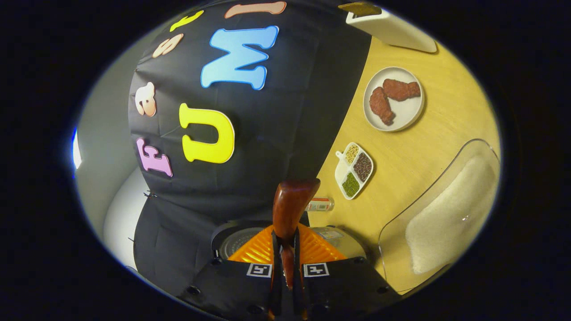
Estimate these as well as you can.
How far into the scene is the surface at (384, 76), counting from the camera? 25.1cm.
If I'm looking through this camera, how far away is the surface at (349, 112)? 49.1cm.
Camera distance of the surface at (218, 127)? 57.6cm.
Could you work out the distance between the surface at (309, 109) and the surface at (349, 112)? 16.2cm.
